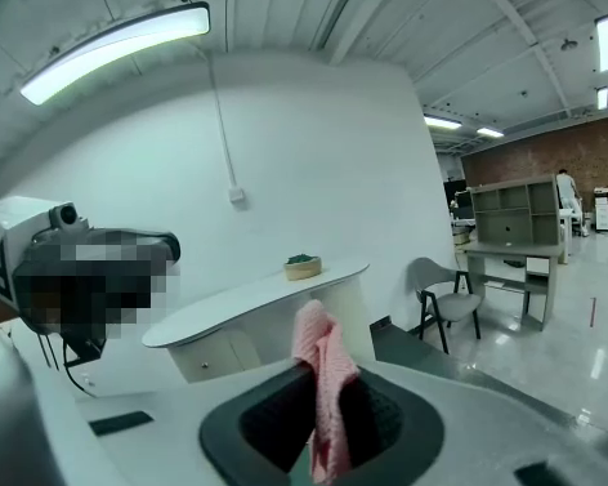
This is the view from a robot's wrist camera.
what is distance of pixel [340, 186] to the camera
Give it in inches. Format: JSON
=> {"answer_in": 56.7}
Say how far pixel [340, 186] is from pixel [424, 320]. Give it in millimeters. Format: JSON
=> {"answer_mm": 1283}
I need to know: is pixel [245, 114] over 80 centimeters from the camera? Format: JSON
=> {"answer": true}
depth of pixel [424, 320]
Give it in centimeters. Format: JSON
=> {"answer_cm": 133.1}
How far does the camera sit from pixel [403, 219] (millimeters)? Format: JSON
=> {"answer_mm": 1586}
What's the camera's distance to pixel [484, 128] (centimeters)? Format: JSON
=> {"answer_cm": 272.7}
